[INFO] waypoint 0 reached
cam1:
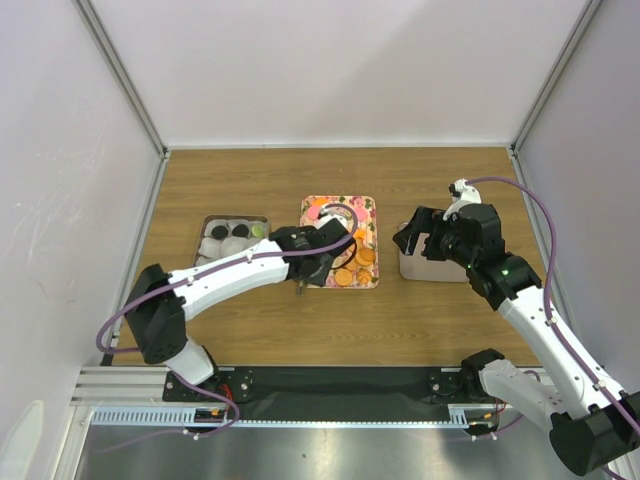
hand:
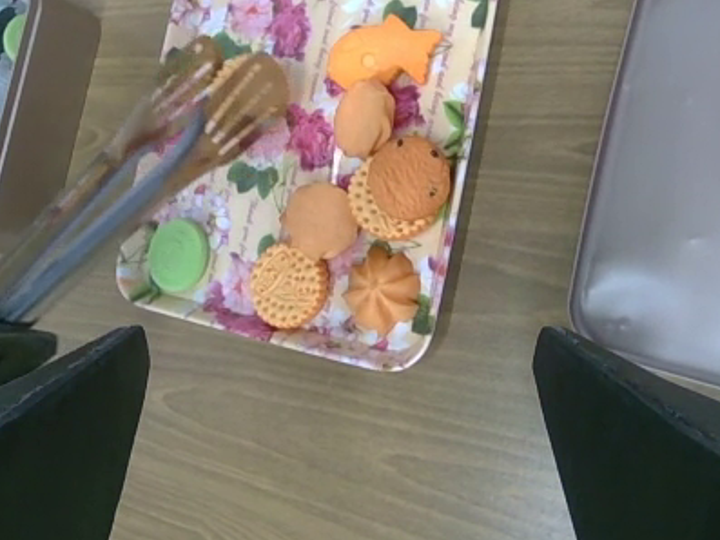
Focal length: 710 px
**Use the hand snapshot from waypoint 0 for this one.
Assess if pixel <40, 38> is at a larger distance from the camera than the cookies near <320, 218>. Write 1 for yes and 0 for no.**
1

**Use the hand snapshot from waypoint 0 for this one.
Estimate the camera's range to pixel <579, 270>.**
12.9 inches.

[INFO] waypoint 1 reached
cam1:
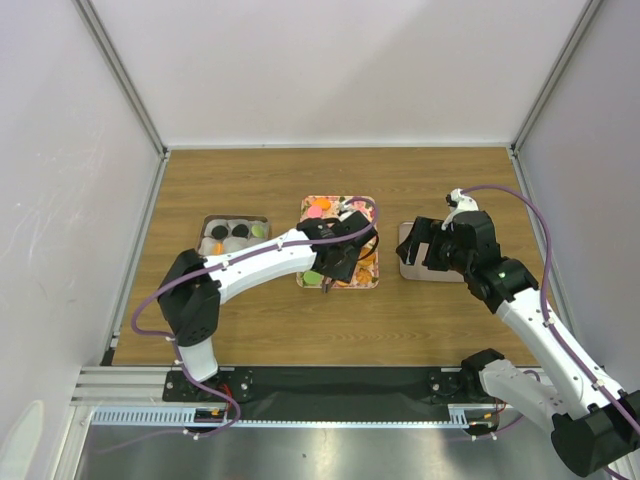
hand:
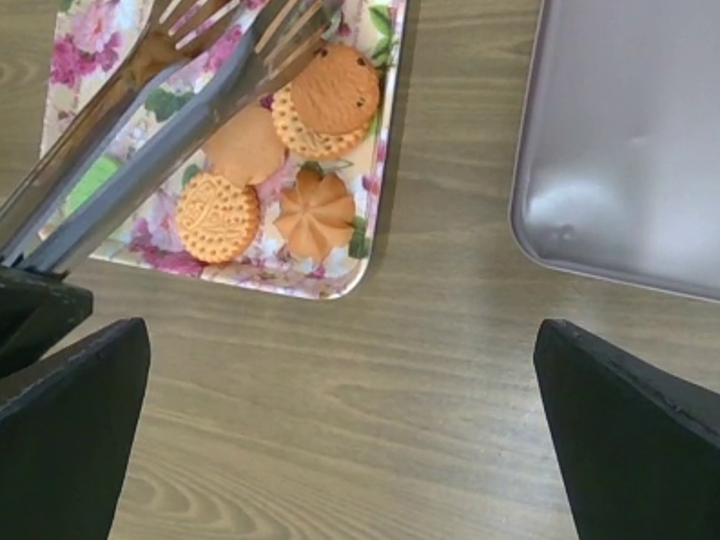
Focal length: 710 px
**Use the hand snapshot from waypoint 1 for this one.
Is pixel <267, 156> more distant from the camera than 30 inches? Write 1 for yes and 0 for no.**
0

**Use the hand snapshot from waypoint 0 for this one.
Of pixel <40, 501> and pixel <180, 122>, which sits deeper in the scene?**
Pixel <180, 122>.

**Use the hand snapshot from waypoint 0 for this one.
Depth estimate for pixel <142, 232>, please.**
17.5 inches.

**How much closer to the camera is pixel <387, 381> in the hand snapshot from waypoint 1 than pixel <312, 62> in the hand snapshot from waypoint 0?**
2.4 inches.

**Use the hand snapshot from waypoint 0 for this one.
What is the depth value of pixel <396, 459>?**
14.5 inches.

